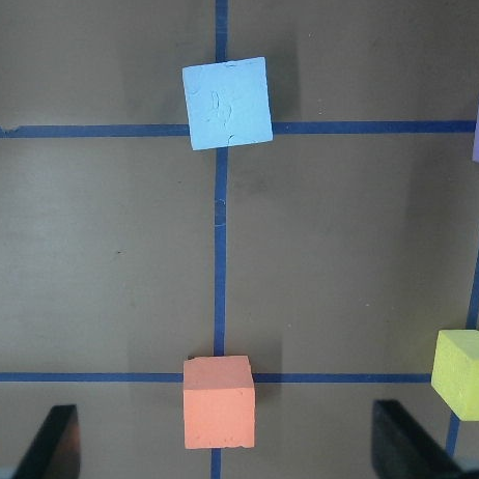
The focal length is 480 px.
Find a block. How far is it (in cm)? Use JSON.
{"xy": [224, 93], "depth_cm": 34.7}
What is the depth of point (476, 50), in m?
0.388
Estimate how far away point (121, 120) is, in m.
0.411
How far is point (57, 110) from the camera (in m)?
0.410
